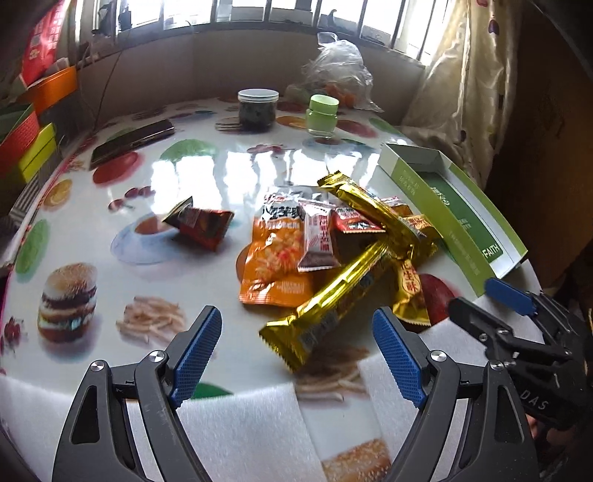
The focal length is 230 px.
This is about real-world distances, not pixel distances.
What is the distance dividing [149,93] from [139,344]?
1.954 feet

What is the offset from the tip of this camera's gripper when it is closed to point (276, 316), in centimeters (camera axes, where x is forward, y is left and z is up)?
(2.6, 1.3, -1.3)

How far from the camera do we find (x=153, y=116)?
37.3cm

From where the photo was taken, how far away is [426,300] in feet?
0.590

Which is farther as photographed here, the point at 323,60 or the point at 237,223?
the point at 323,60

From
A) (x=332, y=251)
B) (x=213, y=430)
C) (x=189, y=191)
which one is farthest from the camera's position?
(x=189, y=191)

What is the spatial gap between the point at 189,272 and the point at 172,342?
98 mm

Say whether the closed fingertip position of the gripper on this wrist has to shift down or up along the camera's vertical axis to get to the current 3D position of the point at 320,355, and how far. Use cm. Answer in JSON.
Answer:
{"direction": "down", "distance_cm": 3.8}

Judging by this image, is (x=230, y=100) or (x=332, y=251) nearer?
(x=332, y=251)

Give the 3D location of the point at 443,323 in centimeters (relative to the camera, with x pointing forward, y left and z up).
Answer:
(16.0, -12.9, -6.4)

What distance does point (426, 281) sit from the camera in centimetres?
19.3

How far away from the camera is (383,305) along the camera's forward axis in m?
0.172

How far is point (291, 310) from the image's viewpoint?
16.1cm

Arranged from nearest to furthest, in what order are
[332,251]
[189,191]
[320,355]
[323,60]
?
1. [320,355]
2. [332,251]
3. [189,191]
4. [323,60]

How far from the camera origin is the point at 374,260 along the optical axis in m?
0.162

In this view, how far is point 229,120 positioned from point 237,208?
25.0 centimetres

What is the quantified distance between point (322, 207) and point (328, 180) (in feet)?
0.171

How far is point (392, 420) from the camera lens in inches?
4.41

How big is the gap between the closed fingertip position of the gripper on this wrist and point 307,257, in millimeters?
46

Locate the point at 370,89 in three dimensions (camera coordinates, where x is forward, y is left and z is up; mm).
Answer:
(430, -181, 386)

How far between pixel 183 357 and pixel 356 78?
1.900 ft

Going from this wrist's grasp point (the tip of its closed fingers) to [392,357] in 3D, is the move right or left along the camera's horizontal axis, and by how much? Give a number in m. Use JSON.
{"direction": "right", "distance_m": 0.043}

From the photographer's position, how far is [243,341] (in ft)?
0.467

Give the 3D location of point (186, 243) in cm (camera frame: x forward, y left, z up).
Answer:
(18.3, 9.4, 0.5)

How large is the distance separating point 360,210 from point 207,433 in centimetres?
21.7

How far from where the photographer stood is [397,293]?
6.58 inches

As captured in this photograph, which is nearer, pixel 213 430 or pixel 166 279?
pixel 213 430
